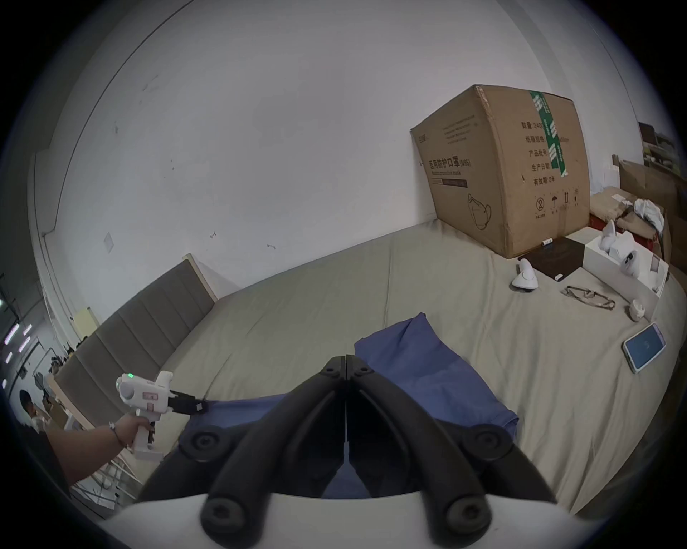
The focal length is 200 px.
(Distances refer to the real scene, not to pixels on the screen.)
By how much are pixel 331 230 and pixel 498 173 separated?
0.826 m

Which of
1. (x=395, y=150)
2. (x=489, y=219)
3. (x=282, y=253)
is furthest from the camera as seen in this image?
(x=282, y=253)

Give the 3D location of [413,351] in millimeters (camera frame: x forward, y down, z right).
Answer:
(347, 143, 131)

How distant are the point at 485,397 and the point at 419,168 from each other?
102.9cm

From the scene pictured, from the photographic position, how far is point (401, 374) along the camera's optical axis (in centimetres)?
31.7

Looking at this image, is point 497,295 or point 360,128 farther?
point 360,128

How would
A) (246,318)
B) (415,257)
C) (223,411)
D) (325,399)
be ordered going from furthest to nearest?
(246,318), (415,257), (223,411), (325,399)

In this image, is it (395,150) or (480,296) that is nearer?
(480,296)

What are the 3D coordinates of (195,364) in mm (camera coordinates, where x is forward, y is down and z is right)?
(587, 339, -559)

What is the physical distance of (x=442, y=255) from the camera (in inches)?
24.93

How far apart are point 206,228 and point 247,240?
306mm

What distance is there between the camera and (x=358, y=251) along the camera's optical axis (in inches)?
38.35

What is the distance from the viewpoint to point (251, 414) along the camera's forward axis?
336mm

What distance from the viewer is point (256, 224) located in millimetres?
1051

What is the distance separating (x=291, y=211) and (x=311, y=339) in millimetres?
747

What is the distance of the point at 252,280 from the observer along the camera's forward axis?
1201 mm

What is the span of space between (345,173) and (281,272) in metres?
0.660

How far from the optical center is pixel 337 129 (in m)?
0.839

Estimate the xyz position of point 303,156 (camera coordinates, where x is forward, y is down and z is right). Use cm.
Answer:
(90.1, -59.5, -19.8)

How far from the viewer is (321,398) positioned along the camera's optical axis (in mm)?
71

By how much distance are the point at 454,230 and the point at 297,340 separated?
0.751 meters

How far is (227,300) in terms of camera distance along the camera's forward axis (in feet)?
3.693

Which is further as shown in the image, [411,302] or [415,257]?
[415,257]
